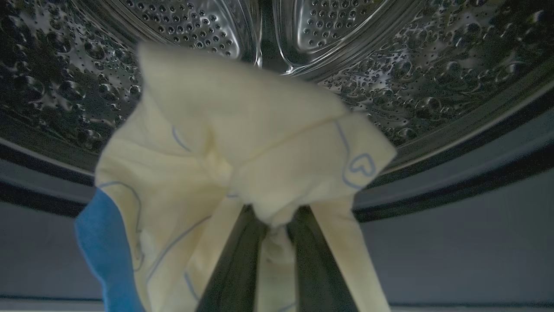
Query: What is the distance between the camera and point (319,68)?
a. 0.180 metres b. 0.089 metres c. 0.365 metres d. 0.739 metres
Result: c
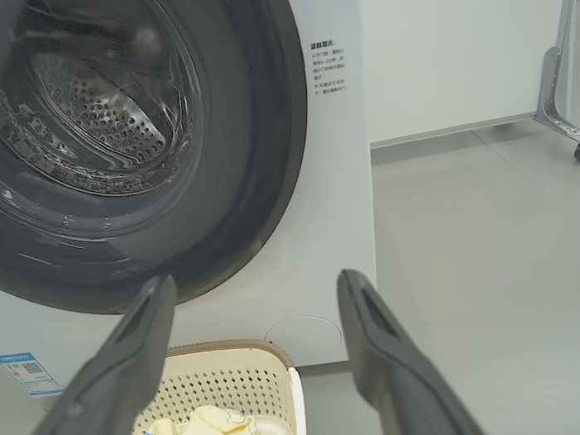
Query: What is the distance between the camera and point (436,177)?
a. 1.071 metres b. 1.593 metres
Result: a
